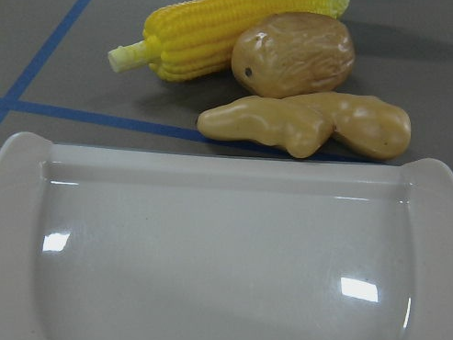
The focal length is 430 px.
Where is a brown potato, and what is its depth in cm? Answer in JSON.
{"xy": [294, 53], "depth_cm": 27.0}
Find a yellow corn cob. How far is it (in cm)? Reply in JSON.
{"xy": [190, 37], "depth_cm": 28.1}
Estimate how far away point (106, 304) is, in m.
0.206
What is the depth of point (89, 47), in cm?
33.1
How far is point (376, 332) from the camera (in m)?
0.208
